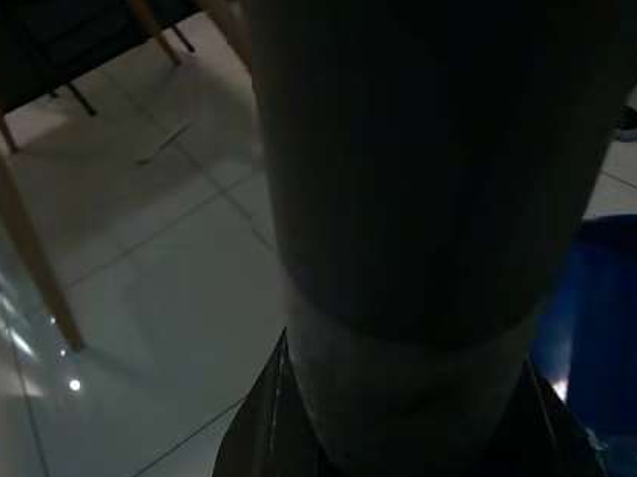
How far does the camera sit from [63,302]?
3.904ft

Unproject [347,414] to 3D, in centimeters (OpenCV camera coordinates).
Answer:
(0.3, 1.7, 6.1)

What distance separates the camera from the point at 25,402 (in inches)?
46.16

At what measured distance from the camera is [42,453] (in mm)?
1071

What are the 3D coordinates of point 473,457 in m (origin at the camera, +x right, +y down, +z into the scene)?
(0.017, 0.024, 0.067)

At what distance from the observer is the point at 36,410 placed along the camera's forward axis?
115.0cm

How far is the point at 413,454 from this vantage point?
6.2 centimetres

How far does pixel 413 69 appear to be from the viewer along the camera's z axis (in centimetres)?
5.1

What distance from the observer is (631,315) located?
54.4 cm

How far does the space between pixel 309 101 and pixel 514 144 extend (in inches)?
0.73

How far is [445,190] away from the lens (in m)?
0.057

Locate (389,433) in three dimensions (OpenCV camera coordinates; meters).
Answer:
(0.007, 0.019, 0.060)

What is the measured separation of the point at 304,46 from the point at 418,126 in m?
0.012

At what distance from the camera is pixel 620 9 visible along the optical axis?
5.9cm
